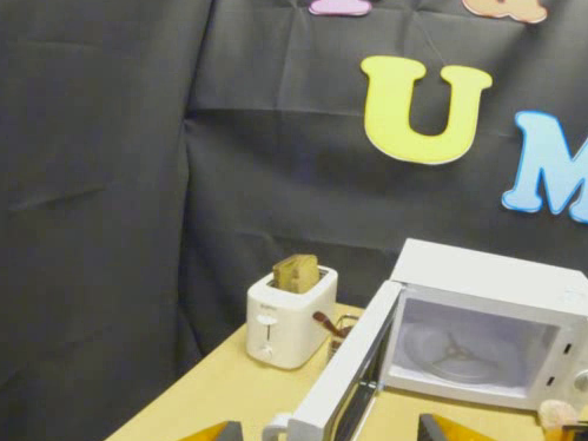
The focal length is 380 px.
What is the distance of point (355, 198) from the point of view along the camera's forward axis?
1060 mm

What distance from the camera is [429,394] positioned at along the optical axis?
2.098 feet

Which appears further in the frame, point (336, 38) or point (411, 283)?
point (336, 38)

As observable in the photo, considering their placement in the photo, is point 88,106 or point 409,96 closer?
point 88,106

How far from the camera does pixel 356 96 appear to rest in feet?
3.288

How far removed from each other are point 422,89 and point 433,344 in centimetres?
77.0

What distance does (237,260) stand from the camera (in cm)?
115.8

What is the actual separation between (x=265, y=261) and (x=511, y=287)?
2.410 ft

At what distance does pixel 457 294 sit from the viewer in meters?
0.565

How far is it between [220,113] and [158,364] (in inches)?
35.31

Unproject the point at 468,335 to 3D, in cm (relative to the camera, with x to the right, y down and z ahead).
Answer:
(39.3, 28.9, 74.5)

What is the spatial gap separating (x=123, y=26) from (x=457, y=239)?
1.139m

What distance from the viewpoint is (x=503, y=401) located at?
565mm

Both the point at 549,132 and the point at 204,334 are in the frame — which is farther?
the point at 204,334

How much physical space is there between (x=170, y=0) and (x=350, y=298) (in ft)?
3.815

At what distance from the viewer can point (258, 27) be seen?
1.031 meters

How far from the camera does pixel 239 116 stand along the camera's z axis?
1.081 metres

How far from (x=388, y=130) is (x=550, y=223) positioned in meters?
0.569

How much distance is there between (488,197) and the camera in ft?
3.165

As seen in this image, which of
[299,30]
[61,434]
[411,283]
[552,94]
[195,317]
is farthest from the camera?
[195,317]

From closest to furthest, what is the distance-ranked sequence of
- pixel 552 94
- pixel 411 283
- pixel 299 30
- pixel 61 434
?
1. pixel 411 283
2. pixel 61 434
3. pixel 552 94
4. pixel 299 30

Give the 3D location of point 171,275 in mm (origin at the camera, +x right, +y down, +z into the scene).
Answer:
(-376, 180, 1091)

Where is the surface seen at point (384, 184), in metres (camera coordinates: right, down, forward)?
(0.253, -0.119, 1.033)
